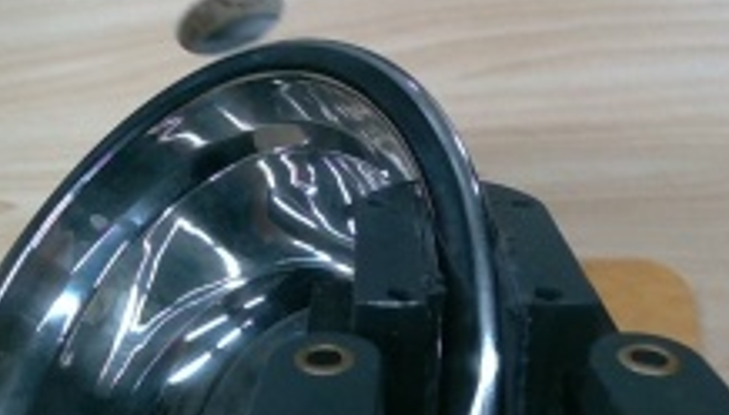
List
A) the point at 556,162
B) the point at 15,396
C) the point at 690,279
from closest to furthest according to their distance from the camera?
1. the point at 15,396
2. the point at 690,279
3. the point at 556,162

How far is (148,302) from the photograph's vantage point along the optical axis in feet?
0.576

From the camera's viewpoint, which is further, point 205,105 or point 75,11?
point 75,11

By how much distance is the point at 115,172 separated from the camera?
0.580ft

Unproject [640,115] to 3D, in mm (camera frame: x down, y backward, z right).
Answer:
(-30, -236, 91)

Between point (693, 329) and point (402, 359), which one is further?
point (693, 329)

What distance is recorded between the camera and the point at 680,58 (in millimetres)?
248

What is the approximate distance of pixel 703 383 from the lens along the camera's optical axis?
66mm

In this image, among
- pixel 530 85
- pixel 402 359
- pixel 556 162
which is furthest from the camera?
pixel 530 85

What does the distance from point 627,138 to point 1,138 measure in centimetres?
24.7

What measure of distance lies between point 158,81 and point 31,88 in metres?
0.064

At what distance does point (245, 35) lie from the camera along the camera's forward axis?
0.322m

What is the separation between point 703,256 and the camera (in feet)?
0.658

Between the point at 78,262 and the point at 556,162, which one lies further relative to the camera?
the point at 556,162

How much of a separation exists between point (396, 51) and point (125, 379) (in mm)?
166

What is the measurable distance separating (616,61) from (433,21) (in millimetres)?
75

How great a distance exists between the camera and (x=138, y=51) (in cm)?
32.2

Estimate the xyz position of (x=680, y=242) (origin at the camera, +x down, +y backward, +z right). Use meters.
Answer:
(0.010, -0.205, 0.090)

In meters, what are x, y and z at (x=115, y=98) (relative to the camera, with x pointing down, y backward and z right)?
(-0.045, -0.305, -0.104)

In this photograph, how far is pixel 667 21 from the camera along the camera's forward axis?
0.260 m

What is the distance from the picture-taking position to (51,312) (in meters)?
0.174

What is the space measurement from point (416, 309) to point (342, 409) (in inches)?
0.67

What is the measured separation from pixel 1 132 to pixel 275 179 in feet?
0.627
